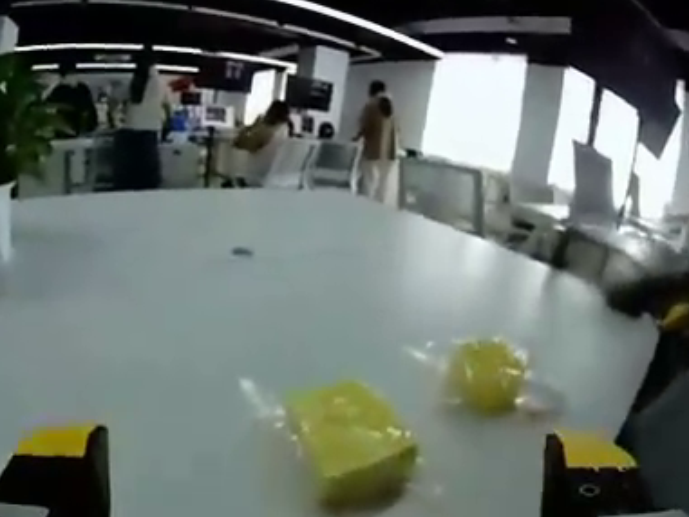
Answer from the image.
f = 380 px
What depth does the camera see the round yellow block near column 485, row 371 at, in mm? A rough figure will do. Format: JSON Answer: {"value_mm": 335}
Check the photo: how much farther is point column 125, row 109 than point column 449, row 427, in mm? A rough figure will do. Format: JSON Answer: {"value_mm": 1952}
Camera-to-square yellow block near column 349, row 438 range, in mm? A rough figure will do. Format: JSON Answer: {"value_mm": 239}
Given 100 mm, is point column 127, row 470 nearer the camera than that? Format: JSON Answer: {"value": false}
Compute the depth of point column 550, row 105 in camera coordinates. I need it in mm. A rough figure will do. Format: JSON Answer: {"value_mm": 3776}
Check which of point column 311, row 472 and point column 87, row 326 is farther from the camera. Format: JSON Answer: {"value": "point column 87, row 326"}
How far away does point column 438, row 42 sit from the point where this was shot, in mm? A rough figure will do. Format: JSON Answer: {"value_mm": 4500}
